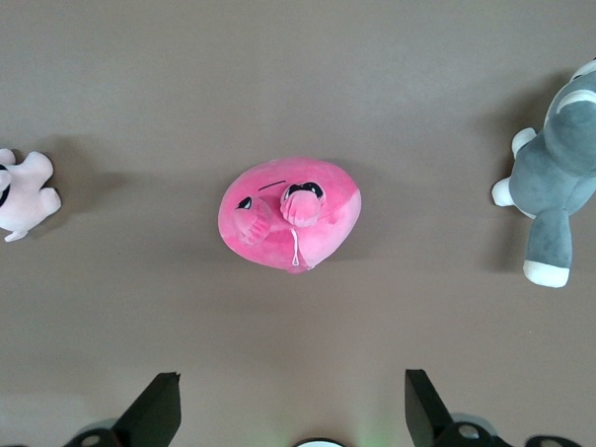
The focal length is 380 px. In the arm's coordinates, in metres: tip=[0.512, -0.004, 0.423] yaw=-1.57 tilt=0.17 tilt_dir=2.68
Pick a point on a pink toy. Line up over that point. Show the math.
Pink toy: at (290, 209)
Spot straight below the gripper: (326, 221)
Gap right in the picture ≈ -0.034 m
Gap up in the picture ≈ 0.024 m
Picture right, in the arm's axes = (cos(yaw), sin(yaw)) = (cos(-1.57), sin(-1.57)) = (0.001, -1.000)
Picture up, in the arm's axes = (-sin(yaw), cos(yaw)) = (1.000, 0.001)
Move = gap right · picture right + gap up · picture up = -0.034 · (0.001, -1.000) + 0.024 · (1.000, 0.001) = (0.024, 0.034) m
New position = tip + move = (0.512, -0.004) + (0.024, 0.034) = (0.536, 0.030) m
Length of the move = √(0.024² + 0.034²) = 0.042 m
Lined up before the move (within 0.02 m)? 0.042 ≥ 0.02, so no
